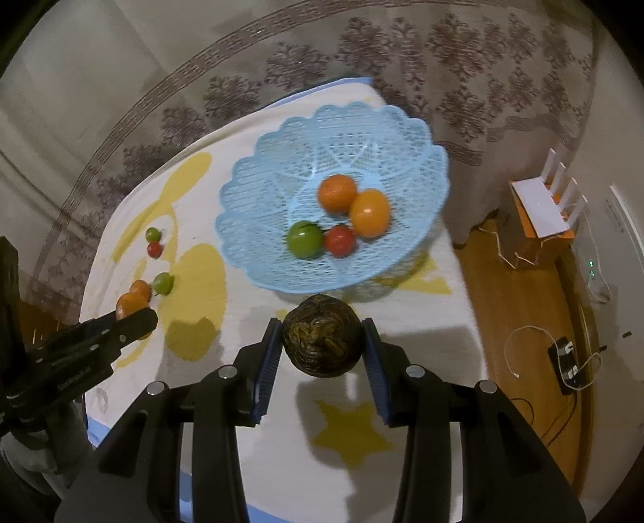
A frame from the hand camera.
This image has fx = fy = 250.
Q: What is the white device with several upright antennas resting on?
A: It is resting on a brown and orange box-like stand.
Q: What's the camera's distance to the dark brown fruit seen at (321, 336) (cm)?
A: 10.4 centimetres
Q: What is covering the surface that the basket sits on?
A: A white cloth with yellow designs and a blue edge covers it.
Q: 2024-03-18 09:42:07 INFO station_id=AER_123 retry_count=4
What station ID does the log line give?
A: AER_123
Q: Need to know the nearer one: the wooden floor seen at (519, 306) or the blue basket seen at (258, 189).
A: the blue basket
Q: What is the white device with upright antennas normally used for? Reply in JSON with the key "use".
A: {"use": "providing a wireless internet connection"}
